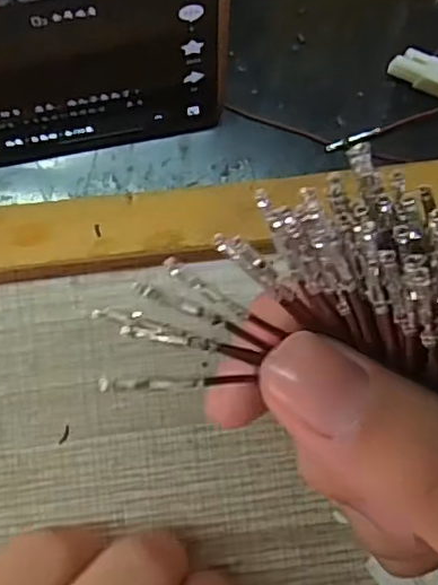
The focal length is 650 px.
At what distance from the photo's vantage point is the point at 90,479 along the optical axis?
20.3 cm

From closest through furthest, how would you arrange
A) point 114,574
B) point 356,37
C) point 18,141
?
point 114,574, point 18,141, point 356,37

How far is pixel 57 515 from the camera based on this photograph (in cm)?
20.2

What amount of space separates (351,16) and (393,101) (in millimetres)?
33

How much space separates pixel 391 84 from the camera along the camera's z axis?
0.716 feet

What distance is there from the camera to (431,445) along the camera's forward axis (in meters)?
0.105

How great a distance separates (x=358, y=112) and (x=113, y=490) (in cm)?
14.6

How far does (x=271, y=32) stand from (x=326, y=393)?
14.9 cm

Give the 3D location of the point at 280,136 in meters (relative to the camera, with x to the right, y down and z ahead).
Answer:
(0.021, -0.052, 0.215)

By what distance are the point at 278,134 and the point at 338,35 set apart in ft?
0.135

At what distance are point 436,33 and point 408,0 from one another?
1.6cm

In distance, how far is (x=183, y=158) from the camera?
0.213 metres

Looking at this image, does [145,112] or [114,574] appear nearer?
[114,574]

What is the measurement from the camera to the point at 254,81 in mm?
215

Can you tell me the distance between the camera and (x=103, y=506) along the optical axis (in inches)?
8.00

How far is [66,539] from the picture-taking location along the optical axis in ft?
0.533

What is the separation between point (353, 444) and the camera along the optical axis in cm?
10.8

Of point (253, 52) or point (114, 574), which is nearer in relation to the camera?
point (114, 574)

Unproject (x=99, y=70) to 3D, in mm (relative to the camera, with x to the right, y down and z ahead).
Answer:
(-38, -71, 202)

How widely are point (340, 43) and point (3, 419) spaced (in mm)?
165

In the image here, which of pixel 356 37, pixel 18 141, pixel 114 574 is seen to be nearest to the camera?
pixel 114 574

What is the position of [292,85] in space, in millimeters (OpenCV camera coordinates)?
(25, -70, 216)

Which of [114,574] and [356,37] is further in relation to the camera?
[356,37]
